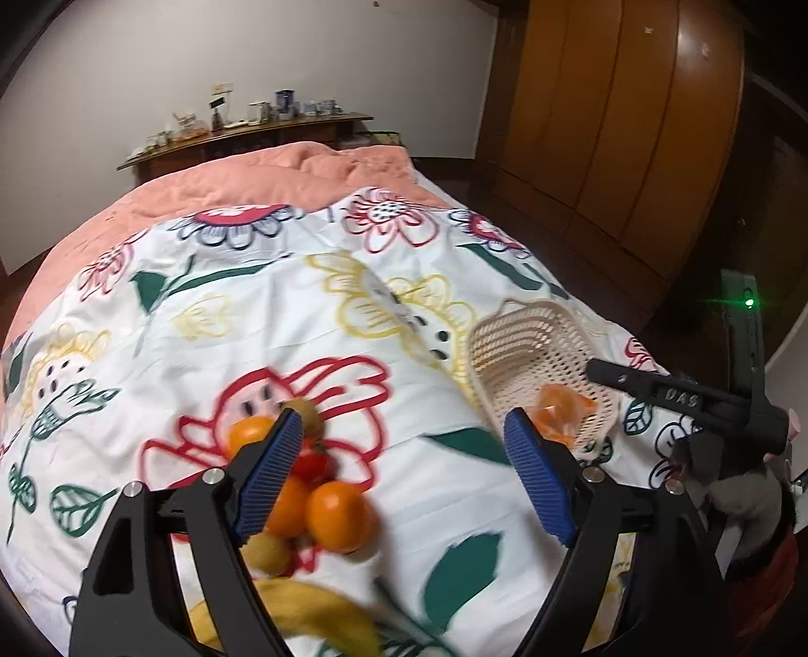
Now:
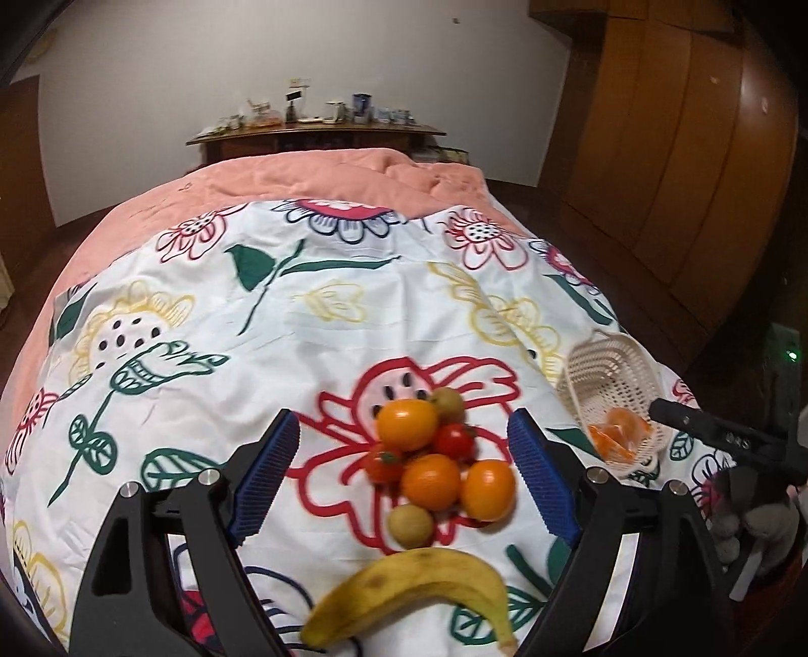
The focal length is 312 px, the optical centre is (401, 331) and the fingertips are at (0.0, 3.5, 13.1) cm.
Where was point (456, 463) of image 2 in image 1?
[305, 484]
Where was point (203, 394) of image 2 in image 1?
[88, 432]
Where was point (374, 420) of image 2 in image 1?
[229, 440]
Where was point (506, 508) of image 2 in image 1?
[361, 536]
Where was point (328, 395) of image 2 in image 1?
[188, 419]
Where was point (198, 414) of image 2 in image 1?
[86, 451]
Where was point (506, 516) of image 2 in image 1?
[366, 545]
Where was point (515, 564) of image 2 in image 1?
[386, 597]
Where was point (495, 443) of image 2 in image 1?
[358, 457]
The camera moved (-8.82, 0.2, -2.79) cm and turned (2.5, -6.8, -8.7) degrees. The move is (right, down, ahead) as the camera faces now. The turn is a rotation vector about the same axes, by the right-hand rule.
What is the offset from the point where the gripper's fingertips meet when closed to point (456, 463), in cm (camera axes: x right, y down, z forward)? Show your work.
Same point in image 1: (305, 484)
Lens distortion: too large to triangulate
Estimated depth: about 20.1 cm
Right of the camera: about 3.8 cm
Down from the camera: about 9.1 cm
From the fingertips = (right, down, depth) - fingertips = (3.8, 9.1, 20.1) - (0.0, 3.5, 13.1) = (3.8, 5.6, 7.0) cm
Between the fingers? no
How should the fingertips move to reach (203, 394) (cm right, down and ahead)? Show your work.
Same point in image 1: (88, 432)
Lens distortion: too large to triangulate
Estimated depth: about 19.1 cm
Right of the camera: about -14.5 cm
Down from the camera: about 4.6 cm
From the fingertips = (right, down, depth) - fingertips = (-14.5, 4.6, 19.1) - (0.0, 3.5, 13.1) = (-14.5, 1.1, 6.0) cm
Between the fingers? no
